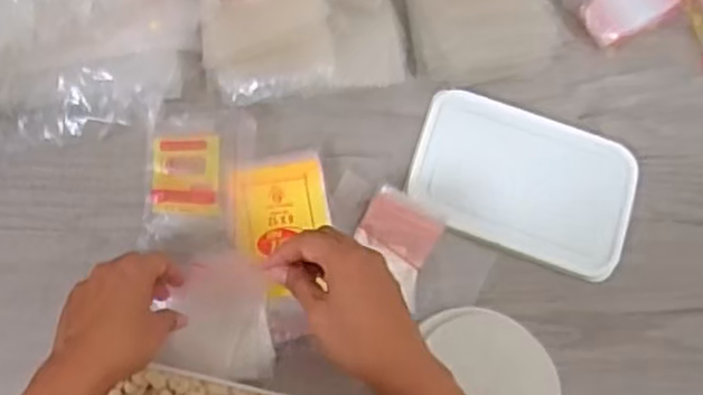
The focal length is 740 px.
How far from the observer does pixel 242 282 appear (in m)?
0.590

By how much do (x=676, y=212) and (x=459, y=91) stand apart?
212 mm

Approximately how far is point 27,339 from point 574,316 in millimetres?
456

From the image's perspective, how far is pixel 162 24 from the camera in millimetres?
616

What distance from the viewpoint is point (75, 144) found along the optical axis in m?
0.603

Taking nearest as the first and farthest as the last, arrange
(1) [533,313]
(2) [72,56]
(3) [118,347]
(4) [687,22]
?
(3) [118,347] → (2) [72,56] → (1) [533,313] → (4) [687,22]

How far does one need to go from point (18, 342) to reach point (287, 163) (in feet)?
0.886

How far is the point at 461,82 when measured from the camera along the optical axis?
2.238 feet

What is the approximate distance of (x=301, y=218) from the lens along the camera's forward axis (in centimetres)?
62.8

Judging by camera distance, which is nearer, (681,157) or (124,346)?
(124,346)

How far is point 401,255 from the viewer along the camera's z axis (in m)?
0.657

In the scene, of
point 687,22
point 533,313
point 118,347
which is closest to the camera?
point 118,347

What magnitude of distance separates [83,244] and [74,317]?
0.139 metres

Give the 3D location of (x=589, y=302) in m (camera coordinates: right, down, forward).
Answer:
(0.190, 0.088, 0.682)

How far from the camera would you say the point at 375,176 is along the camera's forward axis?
66.6 cm

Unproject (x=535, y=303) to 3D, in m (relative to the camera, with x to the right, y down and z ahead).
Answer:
(0.146, 0.089, 0.673)

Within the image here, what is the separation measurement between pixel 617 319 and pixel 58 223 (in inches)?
18.74

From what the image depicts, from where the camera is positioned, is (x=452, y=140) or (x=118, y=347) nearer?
(x=118, y=347)

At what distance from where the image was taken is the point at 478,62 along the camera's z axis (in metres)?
0.681

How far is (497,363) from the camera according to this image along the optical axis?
62.0 cm

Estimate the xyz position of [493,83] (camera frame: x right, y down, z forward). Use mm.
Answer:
(116, -101, 691)
